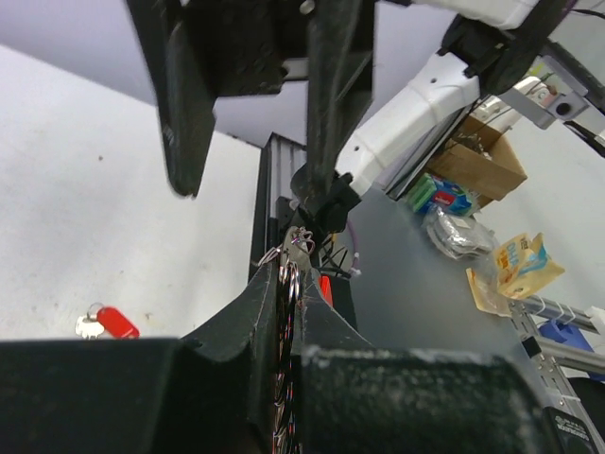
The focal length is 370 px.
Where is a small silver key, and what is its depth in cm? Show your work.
Position in the image: (89, 328)
Opposite edges: (76, 322), (101, 334)
Apparent span = √((101 - 76)² + (334 - 322)²) = 28 px
Physical span ≈ 2.8 cm
Distance = focal length · physical span / apparent span = 370 · 2.8 / 28 = 37.0 cm
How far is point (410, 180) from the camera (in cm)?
81.8
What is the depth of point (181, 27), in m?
0.159
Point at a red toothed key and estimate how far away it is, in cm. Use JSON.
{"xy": [110, 317], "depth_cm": 37.0}
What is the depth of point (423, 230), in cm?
80.4
